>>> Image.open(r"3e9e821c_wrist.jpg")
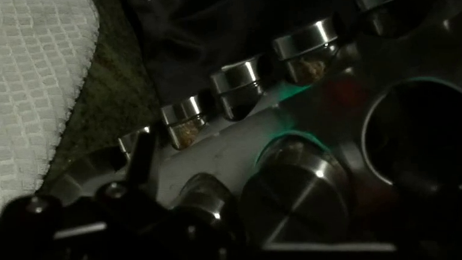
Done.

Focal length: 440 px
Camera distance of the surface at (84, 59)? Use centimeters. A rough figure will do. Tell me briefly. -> Its depth is about 40 cm.
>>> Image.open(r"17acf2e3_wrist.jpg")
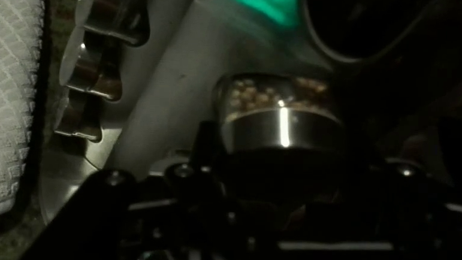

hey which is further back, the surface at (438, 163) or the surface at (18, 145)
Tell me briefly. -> The farther one is the surface at (438, 163).
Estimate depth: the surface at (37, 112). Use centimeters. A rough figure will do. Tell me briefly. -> 37 cm from the camera.
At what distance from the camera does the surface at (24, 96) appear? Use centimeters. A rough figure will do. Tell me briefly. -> Close to 33 cm.
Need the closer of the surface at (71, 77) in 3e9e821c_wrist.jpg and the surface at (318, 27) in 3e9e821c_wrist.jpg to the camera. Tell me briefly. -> The surface at (318, 27) in 3e9e821c_wrist.jpg, I think.
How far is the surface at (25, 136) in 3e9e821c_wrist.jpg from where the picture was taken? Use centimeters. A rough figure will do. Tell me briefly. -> Close to 33 cm.
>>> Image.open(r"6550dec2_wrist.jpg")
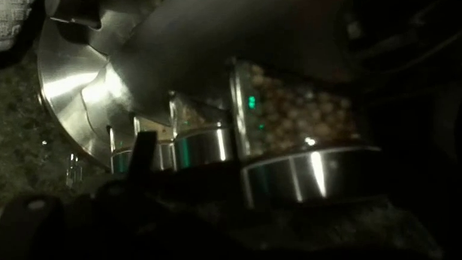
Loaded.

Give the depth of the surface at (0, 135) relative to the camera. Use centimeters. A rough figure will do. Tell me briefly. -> Somewhere near 31 cm.
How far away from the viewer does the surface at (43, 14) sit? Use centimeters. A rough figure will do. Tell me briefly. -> 33 cm, roughly.
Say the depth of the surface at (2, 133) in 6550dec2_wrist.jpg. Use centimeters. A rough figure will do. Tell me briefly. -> Close to 31 cm.
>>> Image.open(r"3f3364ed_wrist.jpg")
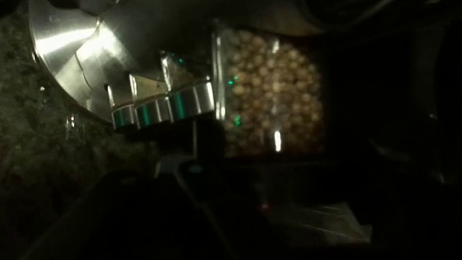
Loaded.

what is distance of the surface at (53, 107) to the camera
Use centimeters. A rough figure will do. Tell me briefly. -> Roughly 35 cm from the viewpoint.
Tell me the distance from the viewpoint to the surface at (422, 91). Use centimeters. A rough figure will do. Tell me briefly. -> Roughly 44 cm.
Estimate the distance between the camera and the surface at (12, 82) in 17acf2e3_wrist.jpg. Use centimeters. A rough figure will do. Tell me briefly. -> Around 33 cm.
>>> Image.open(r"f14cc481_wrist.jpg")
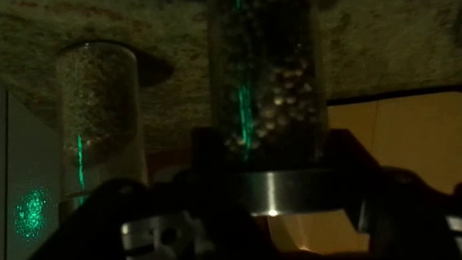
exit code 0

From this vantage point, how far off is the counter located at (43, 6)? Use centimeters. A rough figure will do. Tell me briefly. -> Approximately 18 cm.
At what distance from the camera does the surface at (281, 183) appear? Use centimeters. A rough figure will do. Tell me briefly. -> Roughly 14 cm from the viewpoint.
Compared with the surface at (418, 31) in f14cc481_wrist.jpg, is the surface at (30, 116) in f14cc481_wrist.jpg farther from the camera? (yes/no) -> yes
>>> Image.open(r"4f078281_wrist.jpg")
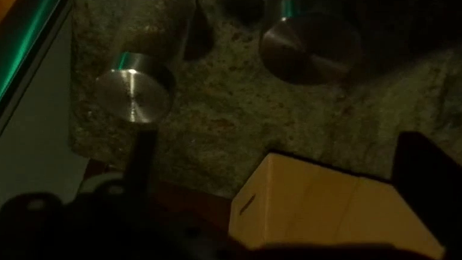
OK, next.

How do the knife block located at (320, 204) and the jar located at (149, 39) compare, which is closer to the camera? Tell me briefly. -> That's the jar.
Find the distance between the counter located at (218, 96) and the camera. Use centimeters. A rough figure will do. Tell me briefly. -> Its depth is about 36 cm.
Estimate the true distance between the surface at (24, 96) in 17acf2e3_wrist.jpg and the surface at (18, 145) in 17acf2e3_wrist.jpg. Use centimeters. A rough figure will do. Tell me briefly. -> That's roughly 4 cm.
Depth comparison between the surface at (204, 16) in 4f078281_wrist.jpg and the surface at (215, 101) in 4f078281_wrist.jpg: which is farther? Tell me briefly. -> Looks like the surface at (215, 101) in 4f078281_wrist.jpg.
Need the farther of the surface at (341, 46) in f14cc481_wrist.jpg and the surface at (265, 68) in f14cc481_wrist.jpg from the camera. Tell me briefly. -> I'd go with the surface at (341, 46) in f14cc481_wrist.jpg.
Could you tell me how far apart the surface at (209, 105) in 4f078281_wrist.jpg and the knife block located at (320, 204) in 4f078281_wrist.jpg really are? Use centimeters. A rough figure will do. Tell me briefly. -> My estimate is 13 cm.
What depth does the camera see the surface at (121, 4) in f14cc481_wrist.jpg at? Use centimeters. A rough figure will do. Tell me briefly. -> Looks like 19 cm.
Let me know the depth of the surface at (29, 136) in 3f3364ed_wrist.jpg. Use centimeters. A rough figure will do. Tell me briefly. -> 34 cm, roughly.
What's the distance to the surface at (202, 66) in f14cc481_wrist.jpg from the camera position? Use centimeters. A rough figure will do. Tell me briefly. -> Depth: 27 cm.
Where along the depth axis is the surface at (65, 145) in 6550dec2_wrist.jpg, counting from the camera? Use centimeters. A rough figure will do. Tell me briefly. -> It's about 33 cm away.
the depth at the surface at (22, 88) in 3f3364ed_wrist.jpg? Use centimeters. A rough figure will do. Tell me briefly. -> The depth is 34 cm.
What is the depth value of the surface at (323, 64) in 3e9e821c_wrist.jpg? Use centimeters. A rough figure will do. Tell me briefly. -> About 26 cm.
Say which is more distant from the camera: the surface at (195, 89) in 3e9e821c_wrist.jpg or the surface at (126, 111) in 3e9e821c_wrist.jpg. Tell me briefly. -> Probably the surface at (195, 89) in 3e9e821c_wrist.jpg.
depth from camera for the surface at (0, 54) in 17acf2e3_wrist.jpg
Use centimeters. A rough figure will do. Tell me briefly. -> I'd estimate 35 cm.
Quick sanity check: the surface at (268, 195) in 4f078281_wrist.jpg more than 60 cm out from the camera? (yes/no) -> no
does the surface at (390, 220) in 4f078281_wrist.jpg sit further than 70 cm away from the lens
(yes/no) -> no
